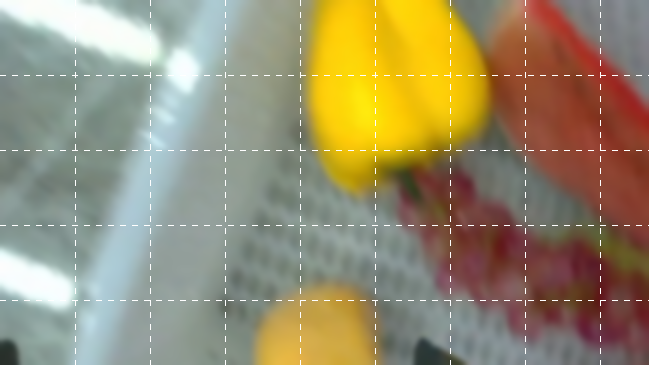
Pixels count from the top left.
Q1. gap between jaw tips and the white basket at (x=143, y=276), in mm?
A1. Approximately 123 mm.

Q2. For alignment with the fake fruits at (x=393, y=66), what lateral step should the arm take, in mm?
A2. Right: 66 mm.

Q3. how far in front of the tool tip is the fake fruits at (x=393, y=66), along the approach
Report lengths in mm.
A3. Approximately 156 mm.

